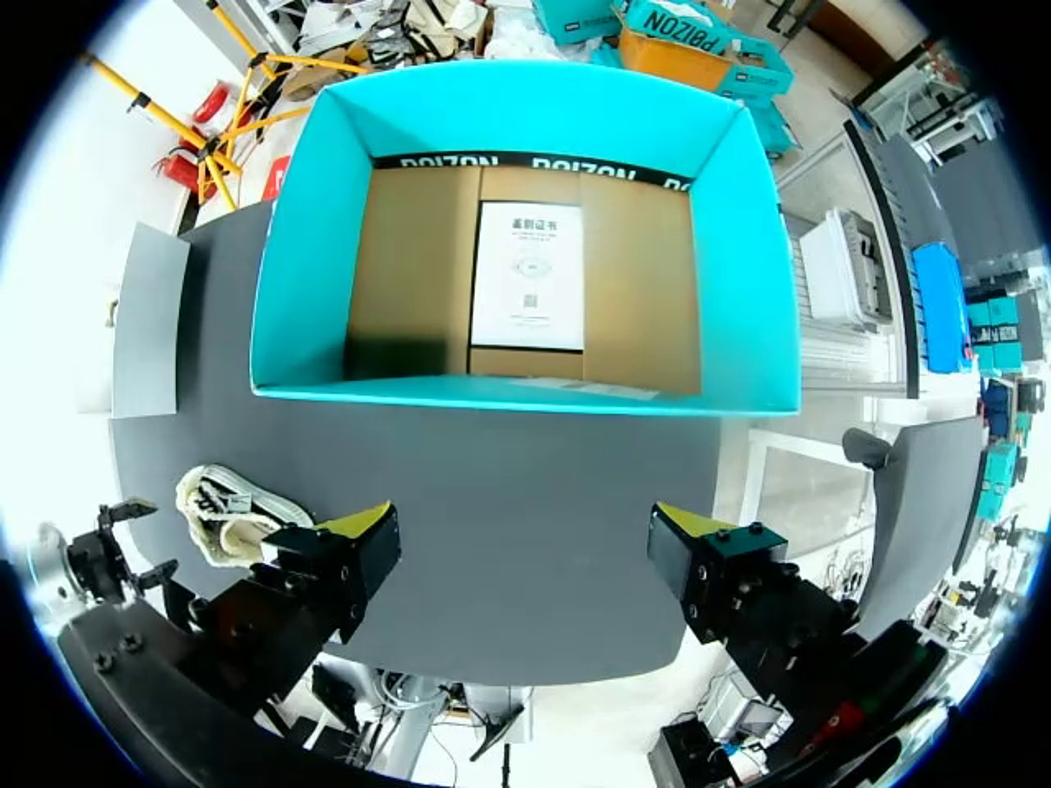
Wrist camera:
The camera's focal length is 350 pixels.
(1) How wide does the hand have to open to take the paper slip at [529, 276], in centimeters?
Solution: Around 10.9 centimeters, I'd say.
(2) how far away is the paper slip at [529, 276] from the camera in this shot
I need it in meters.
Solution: Maybe 0.346 meters.
